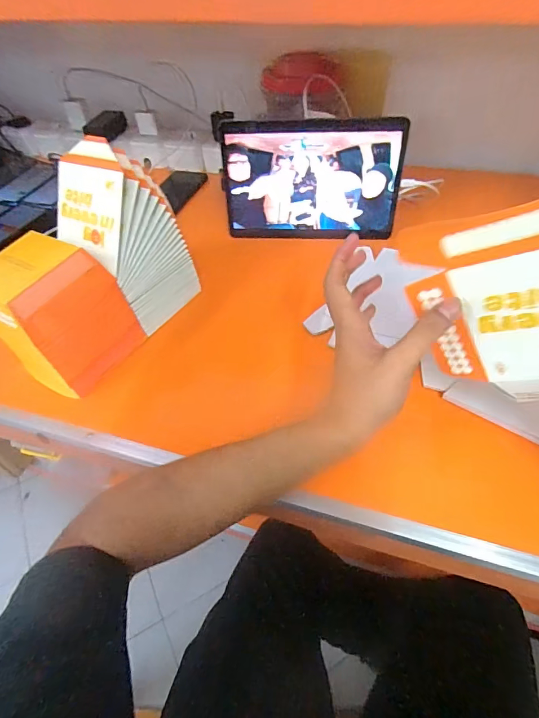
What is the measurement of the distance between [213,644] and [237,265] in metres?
0.586

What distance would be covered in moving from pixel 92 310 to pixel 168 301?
0.111 m

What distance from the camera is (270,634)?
24.68 inches

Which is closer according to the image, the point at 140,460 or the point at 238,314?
the point at 140,460

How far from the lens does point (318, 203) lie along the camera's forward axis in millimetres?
599

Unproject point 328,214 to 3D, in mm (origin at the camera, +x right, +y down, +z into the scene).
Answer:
(90, -220, 610)

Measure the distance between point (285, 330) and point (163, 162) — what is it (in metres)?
0.529

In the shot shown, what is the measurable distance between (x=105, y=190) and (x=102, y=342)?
0.527 ft

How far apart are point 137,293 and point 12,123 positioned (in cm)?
69.5

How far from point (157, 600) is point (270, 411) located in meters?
0.914

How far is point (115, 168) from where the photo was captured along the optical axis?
40.7 cm

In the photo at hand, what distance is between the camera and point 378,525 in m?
0.374

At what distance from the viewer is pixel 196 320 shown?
53.3 cm

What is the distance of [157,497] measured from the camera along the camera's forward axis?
0.330 m

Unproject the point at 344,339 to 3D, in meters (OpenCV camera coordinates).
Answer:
(0.057, -0.015, 0.308)

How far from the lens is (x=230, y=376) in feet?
1.680

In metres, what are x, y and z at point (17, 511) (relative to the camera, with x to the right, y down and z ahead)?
(-0.870, 0.527, 1.385)

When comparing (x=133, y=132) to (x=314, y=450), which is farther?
(x=133, y=132)

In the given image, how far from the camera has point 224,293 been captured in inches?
22.17

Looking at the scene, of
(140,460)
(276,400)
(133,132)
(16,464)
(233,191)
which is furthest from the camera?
(16,464)

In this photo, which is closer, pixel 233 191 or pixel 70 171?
pixel 70 171

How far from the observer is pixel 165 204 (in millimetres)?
459

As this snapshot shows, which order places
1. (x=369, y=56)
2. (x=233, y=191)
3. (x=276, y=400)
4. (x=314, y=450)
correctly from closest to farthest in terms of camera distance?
(x=314, y=450)
(x=276, y=400)
(x=233, y=191)
(x=369, y=56)
